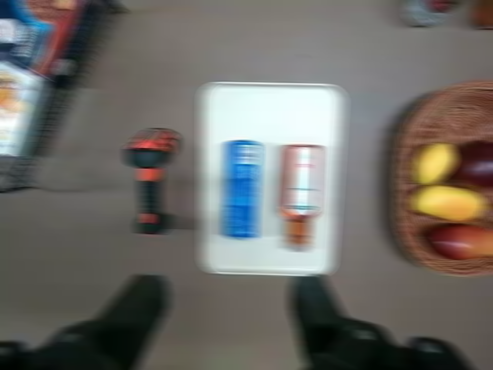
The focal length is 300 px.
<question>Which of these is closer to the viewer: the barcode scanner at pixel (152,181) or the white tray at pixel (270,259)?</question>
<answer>Between the barcode scanner at pixel (152,181) and the white tray at pixel (270,259), the one more in the foreground is the barcode scanner.</answer>
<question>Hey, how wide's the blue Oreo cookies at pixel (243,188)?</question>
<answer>The blue Oreo cookies at pixel (243,188) is roughly 54 mm across.</answer>
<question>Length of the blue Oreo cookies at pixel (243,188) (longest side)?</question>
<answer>The span of the blue Oreo cookies at pixel (243,188) along its longest direction is 177 mm.</answer>
